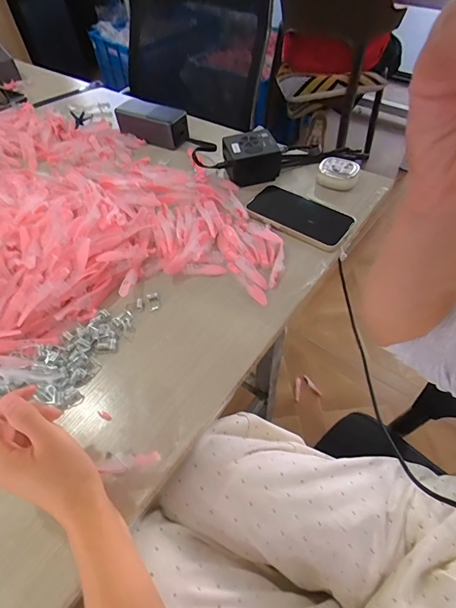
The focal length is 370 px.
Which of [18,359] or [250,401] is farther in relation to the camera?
[250,401]

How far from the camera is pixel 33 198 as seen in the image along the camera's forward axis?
19.94 inches

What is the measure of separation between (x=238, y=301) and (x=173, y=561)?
268mm

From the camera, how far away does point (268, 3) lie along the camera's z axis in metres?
0.811

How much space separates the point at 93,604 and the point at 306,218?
1.636 ft

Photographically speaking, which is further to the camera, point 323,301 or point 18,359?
point 323,301

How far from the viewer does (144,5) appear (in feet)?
5.580

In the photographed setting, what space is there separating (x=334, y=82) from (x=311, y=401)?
3.857ft

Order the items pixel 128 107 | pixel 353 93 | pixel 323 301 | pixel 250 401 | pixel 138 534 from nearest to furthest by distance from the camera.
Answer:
pixel 138 534
pixel 128 107
pixel 250 401
pixel 323 301
pixel 353 93

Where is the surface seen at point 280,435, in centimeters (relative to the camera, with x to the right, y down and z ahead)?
(6.8, 17.1, 47.8)

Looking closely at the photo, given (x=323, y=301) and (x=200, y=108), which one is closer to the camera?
(x=323, y=301)

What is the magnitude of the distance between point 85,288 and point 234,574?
0.349 m

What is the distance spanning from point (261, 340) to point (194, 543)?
21.8 cm

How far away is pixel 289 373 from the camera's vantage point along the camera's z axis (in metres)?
1.174

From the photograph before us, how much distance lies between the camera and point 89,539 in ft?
0.855

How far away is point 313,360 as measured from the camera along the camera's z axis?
1.196 meters

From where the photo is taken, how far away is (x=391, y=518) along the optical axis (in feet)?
1.325

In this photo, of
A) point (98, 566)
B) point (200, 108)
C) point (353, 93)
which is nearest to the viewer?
point (98, 566)

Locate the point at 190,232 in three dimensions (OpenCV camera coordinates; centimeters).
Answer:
(-5.0, -9.4, 48.3)

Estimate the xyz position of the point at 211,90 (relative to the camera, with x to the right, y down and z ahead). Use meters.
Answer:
(-0.079, -1.014, 1.748)

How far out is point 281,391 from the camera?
114.0 cm

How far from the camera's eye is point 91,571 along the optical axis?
0.254 meters

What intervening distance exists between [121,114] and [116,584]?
672 millimetres
